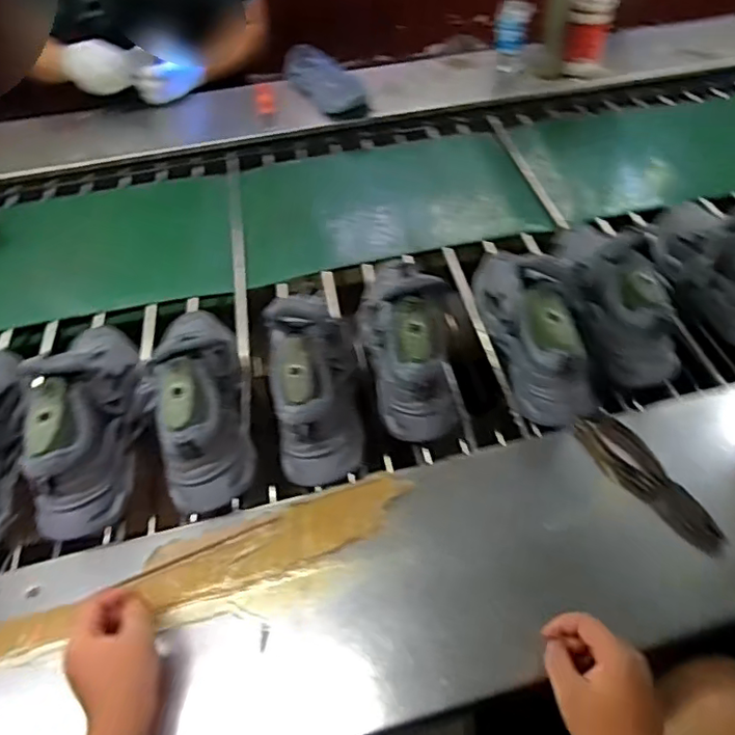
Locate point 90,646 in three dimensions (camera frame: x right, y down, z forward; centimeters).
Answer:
(-23.4, 23.5, 57.1)

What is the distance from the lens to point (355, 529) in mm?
684

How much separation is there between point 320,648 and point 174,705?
0.16 metres

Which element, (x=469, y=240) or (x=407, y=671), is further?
(x=469, y=240)

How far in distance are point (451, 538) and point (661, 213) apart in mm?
702

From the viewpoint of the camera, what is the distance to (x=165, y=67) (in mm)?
1362

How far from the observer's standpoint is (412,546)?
2.185 ft

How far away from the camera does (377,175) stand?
124.3 cm

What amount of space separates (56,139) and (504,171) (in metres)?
1.09

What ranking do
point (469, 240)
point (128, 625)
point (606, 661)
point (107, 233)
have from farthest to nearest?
point (107, 233) → point (469, 240) → point (128, 625) → point (606, 661)

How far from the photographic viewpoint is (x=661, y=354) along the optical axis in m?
0.80

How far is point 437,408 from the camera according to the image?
0.77 m

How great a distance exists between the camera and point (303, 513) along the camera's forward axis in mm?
697

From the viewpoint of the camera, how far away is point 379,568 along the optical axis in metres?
0.66

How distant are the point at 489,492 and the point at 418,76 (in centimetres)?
121.7

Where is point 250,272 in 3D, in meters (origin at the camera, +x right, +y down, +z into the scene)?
(-0.198, -0.167, 1.046)

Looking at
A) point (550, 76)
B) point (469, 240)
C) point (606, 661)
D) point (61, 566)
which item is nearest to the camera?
point (606, 661)

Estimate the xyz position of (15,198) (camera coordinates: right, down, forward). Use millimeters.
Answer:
(-711, -348, 1255)

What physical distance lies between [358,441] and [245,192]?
68.2 centimetres

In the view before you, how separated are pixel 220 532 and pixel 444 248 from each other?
0.59 metres

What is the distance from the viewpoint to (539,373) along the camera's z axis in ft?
2.48

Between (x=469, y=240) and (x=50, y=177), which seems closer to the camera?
(x=469, y=240)

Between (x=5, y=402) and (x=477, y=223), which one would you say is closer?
(x=5, y=402)
